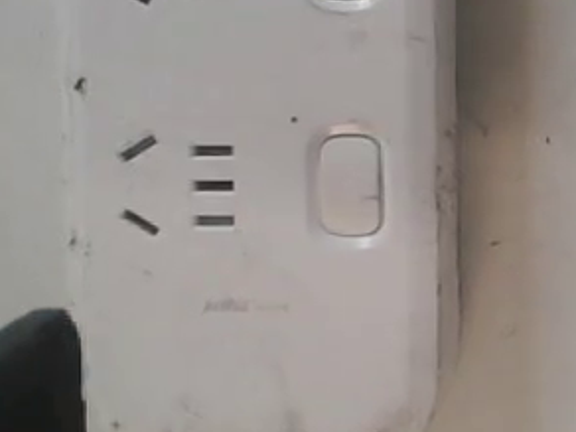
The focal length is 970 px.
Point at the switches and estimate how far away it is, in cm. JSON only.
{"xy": [348, 184], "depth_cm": 16.4}
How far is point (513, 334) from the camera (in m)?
0.192
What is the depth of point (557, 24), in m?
0.188
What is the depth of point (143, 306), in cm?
17.1
